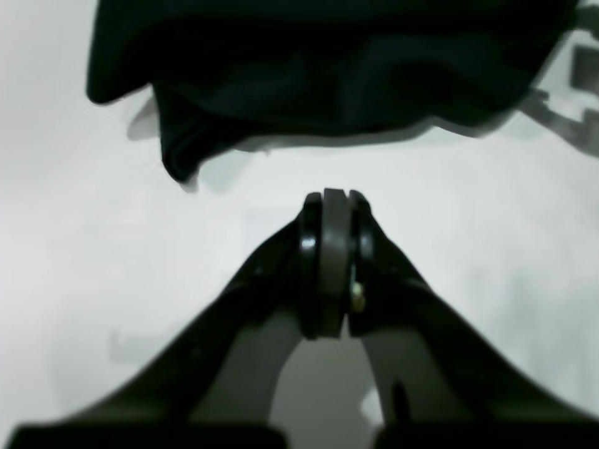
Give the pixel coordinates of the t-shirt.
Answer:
[329, 62]

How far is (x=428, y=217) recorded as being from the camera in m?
0.182

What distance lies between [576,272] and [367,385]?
0.126m

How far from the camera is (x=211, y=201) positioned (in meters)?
0.199

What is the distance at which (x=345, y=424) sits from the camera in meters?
0.164

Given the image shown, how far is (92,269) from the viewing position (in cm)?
19.9

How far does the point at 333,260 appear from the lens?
0.090m

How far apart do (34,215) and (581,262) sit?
1.012 ft

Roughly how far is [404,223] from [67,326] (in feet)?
0.631

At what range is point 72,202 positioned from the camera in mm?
209

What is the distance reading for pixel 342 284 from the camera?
9.1 cm

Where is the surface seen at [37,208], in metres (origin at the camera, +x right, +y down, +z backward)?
(-0.151, -0.009, -0.210)

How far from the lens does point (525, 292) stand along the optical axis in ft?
0.551

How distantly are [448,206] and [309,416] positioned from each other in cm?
13.2

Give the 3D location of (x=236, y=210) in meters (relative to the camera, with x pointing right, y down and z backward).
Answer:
(-0.035, -0.008, -0.196)
